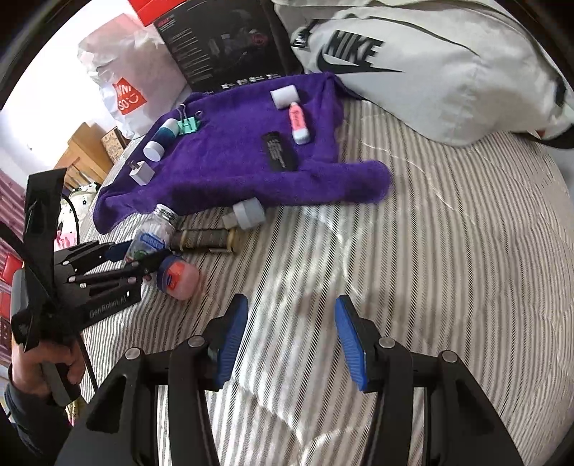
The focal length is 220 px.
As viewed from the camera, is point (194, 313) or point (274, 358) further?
point (194, 313)

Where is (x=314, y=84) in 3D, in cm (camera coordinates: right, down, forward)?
(3.1, -21.2, 23.7)

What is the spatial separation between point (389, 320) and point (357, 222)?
0.258 feet

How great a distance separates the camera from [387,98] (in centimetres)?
19.0

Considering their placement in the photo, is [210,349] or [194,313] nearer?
[210,349]

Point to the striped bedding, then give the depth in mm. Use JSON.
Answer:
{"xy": [448, 269], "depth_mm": 133}

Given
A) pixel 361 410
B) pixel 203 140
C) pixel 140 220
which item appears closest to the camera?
pixel 361 410

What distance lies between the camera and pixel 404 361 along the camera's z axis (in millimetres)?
62

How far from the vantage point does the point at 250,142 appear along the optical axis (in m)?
0.243

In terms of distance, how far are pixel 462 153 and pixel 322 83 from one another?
0.614 ft

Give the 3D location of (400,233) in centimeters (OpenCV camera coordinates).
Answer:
(8.4, -0.8, 15.5)

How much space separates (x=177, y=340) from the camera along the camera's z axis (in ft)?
0.521

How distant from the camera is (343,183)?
0.146 metres

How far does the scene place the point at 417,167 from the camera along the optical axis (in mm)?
177

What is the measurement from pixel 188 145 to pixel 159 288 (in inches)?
8.76

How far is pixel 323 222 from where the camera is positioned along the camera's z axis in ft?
0.577

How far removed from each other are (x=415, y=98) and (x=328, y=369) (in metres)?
0.250

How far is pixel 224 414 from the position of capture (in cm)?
12.4
